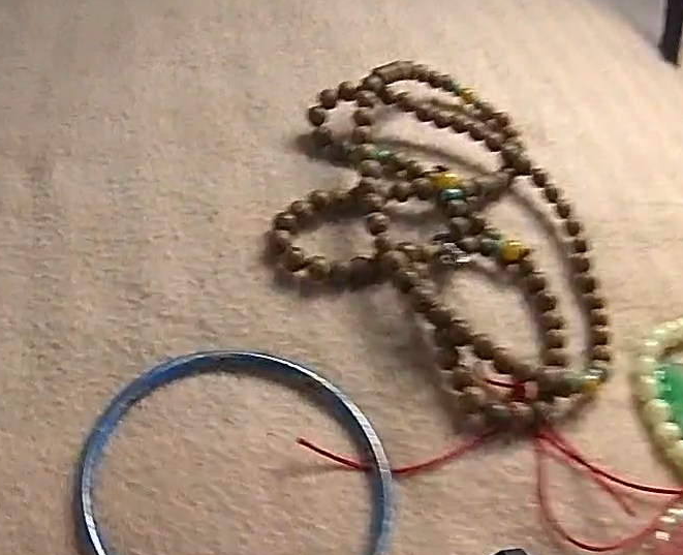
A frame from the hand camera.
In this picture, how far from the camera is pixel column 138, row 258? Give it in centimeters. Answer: Seen from the camera, pixel column 138, row 258 lies at a depth of 16.4 centimeters.
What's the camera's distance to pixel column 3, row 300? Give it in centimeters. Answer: Measured from the camera, pixel column 3, row 300 is 14.9 centimeters away.
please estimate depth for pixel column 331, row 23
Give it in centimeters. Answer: The depth of pixel column 331, row 23 is 24.9 centimeters.
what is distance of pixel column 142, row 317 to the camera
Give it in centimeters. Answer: Pixel column 142, row 317 sits 15.4 centimeters from the camera.
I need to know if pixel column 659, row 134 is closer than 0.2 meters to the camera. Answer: Nope.
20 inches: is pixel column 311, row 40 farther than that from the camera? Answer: Nope.
